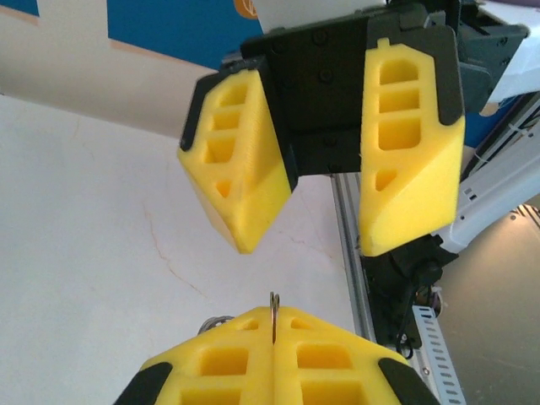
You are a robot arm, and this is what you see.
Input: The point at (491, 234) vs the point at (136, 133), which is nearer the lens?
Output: point at (136, 133)
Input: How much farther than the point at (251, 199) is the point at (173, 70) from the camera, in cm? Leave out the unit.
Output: 51.6
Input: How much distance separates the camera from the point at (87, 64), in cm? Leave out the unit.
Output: 61.5
